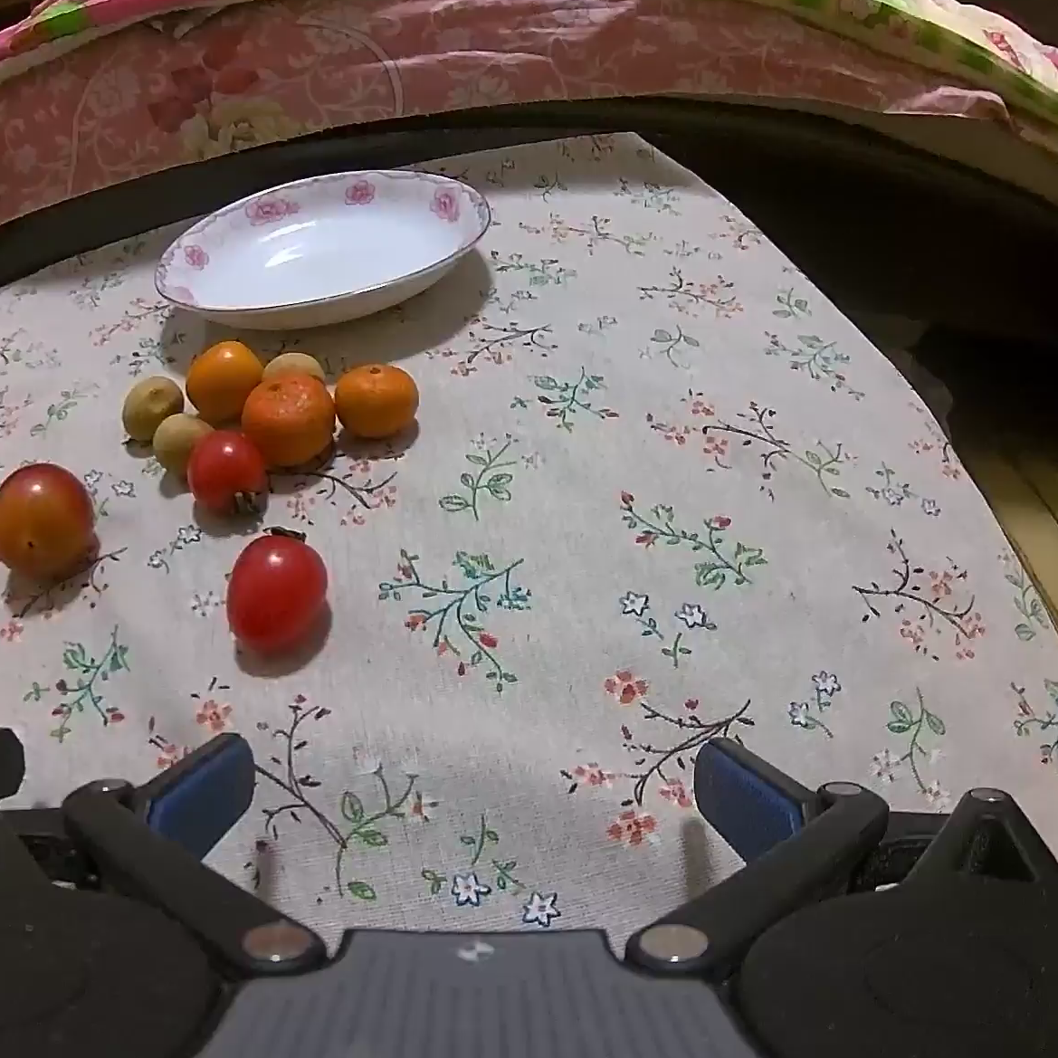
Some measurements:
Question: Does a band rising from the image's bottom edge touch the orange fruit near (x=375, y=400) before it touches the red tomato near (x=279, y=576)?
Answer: no

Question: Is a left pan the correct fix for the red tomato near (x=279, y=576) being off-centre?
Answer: yes

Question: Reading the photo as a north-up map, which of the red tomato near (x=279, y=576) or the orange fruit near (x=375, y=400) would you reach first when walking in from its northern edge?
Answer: the orange fruit

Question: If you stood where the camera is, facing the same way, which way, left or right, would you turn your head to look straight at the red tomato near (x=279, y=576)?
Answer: left

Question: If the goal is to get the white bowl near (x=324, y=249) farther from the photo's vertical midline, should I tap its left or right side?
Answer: right

